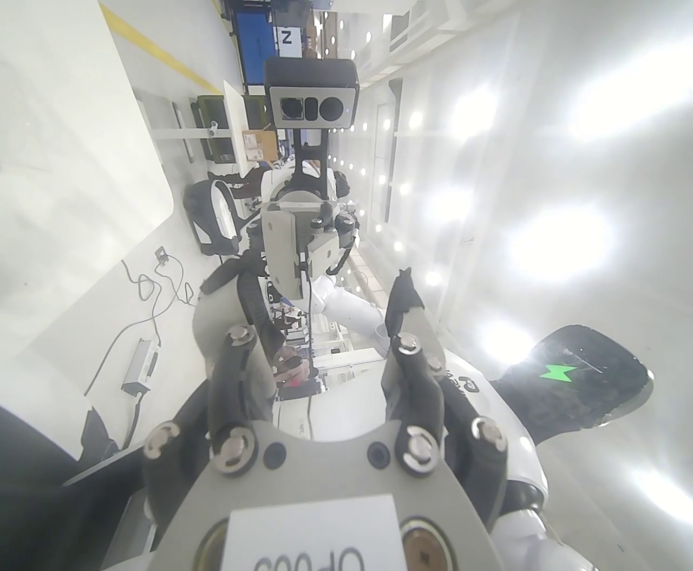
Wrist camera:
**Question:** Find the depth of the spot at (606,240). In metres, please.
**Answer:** I'd estimate 2.939 metres.

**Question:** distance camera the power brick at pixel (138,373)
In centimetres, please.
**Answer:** Roughly 127.0 centimetres from the viewpoint.

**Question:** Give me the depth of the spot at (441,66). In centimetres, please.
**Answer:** Roughly 468.1 centimetres from the viewpoint.

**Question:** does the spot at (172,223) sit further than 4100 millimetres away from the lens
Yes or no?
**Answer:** no

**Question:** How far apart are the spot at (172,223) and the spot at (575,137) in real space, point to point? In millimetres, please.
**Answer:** Straight line: 4733 millimetres.

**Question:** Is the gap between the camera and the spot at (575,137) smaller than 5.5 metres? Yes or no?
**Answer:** yes

